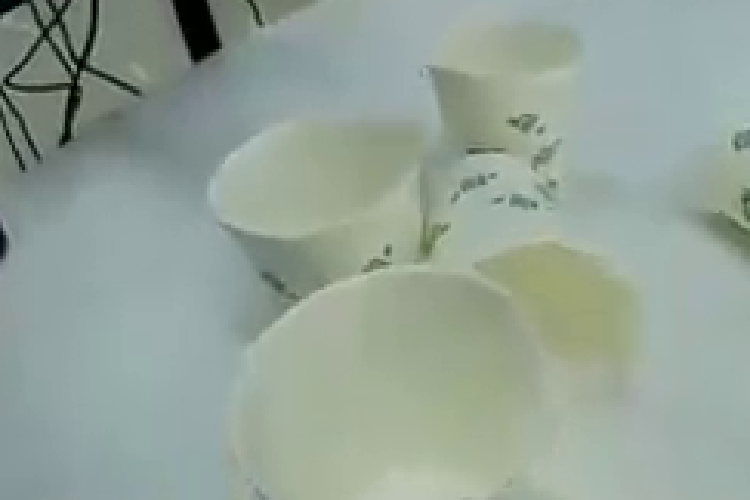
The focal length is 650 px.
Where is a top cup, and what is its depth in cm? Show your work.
Location: (507, 78)
Edges: (437, 87), (571, 104)
Apparent size = √((571 - 437)² + (104 - 87)²) = 135 px
True size ≈ 5.7 cm
Depth = focal length × true size / apparent size = 650 × 5.7 / 135 = 27.4 cm
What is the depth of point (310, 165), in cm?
23.2
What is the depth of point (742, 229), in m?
0.276
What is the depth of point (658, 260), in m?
0.271
